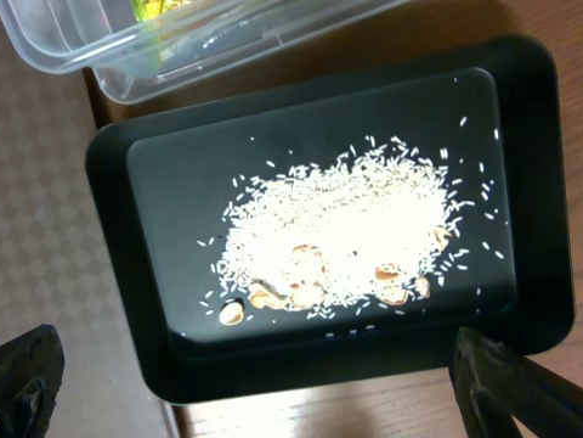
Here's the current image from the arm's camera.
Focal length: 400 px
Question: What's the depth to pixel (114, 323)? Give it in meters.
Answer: 0.283 m

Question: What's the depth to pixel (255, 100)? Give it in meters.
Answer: 0.240 m

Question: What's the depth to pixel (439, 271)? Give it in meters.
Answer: 0.281 m

